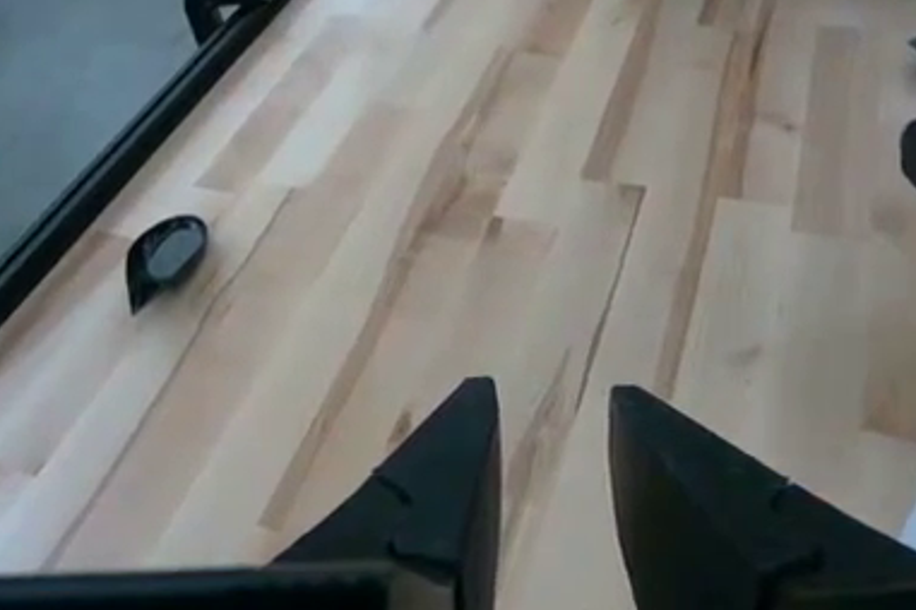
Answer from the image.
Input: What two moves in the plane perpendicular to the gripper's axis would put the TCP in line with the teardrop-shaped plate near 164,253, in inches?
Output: Left: 8.5 in, then down: 3.7 in
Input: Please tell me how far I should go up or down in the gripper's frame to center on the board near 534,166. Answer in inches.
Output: Down: 1.9 in
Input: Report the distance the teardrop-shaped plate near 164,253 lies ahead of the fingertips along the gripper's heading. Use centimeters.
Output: 36.8 cm
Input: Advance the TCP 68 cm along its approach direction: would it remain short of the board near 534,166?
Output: No
